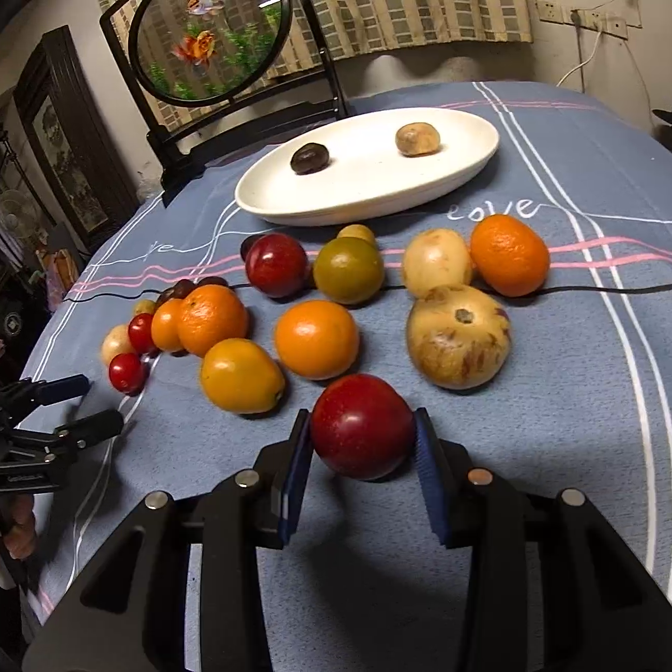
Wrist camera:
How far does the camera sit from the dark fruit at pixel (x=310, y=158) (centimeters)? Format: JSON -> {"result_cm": 29.5}
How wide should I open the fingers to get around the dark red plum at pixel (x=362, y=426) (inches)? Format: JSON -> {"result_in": 1.4}
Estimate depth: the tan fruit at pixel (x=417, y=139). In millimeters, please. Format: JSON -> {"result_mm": 257}
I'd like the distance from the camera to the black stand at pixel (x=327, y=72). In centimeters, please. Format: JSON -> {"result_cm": 34.0}
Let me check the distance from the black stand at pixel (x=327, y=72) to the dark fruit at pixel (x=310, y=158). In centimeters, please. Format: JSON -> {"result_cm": 20.1}
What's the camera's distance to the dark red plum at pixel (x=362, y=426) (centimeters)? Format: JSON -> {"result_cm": 9.8}
